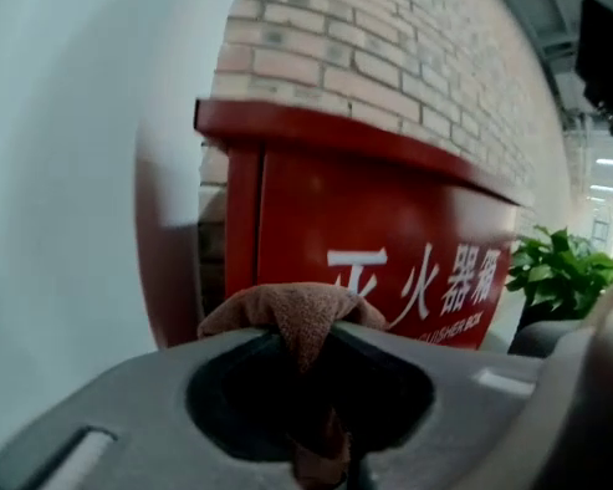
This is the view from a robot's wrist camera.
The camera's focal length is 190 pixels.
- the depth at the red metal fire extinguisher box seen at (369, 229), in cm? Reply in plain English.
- The camera sees the red metal fire extinguisher box seen at (369, 229) at a depth of 10.9 centimetres.
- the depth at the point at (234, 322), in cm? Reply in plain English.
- The camera sees the point at (234, 322) at a depth of 9.6 centimetres.
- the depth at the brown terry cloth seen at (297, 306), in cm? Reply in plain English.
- The camera sees the brown terry cloth seen at (297, 306) at a depth of 8.7 centimetres.
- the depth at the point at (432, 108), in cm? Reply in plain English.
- The camera sees the point at (432, 108) at a depth of 33.5 centimetres.
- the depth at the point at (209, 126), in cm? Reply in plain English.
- The camera sees the point at (209, 126) at a depth of 6.8 centimetres.
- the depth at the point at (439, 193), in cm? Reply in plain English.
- The camera sees the point at (439, 193) at a depth of 11.7 centimetres.
